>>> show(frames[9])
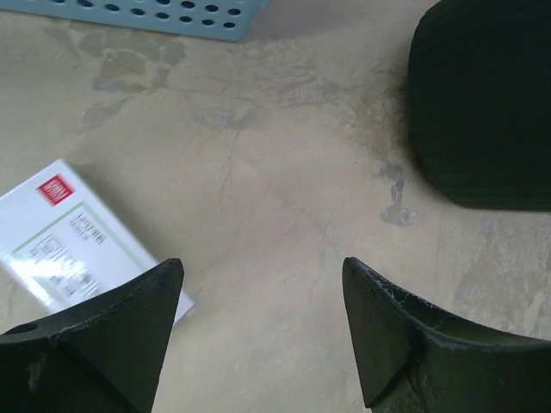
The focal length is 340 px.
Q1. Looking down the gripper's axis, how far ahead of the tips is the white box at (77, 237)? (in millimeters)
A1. around 28 millimeters

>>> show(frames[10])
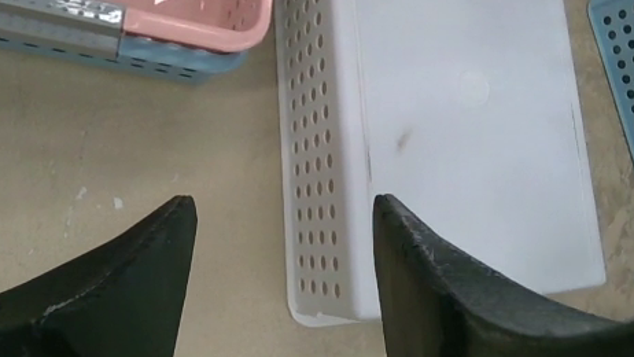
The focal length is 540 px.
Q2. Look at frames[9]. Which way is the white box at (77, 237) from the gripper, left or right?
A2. left

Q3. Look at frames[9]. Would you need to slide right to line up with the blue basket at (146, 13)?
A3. no

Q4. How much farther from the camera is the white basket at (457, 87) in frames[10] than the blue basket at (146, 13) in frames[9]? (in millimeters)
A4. 123 millimeters

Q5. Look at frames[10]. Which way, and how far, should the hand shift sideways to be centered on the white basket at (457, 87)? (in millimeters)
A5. right by 100 millimeters

